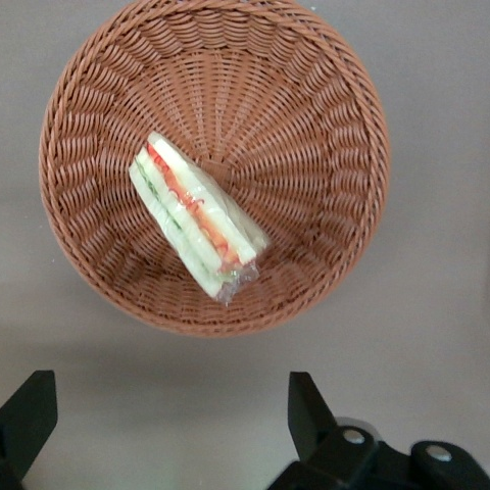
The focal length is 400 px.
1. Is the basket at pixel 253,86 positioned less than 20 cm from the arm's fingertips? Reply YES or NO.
NO
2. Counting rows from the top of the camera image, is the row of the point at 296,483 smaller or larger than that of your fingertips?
larger
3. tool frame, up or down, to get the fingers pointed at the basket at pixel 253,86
up
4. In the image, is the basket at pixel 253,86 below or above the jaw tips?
above
